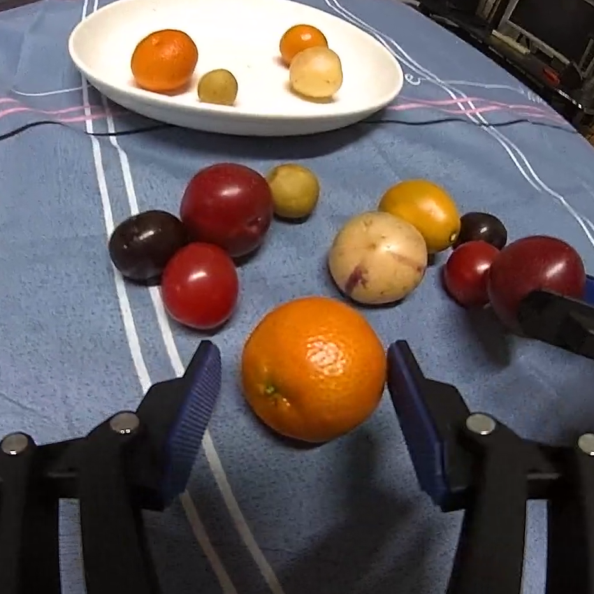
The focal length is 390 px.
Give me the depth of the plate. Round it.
22 cm
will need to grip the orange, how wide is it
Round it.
4 cm
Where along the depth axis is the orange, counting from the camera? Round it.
10 cm
